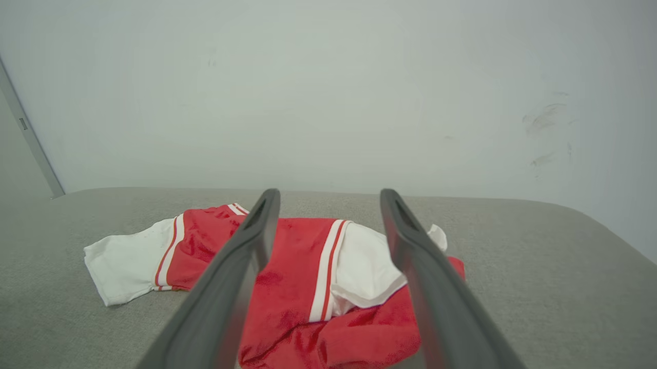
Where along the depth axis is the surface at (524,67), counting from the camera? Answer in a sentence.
It's 48.4 cm away.
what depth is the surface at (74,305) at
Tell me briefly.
Roughly 25.6 cm.
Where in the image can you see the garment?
(308,277)
